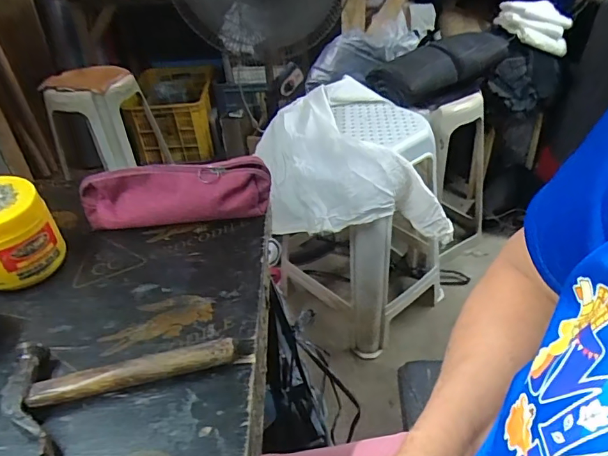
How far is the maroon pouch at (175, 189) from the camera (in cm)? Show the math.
Opposite edges: (81, 202), (270, 184)
Real span ~ 23.6 cm
Apparent span = sqrt((270 - 81)**2 + (202 - 184)**2) = 190 px
Focal length ~ 460 px
Depth = focal length * real span / apparent span = 460 * 23.6 / 190 = 57.1 cm
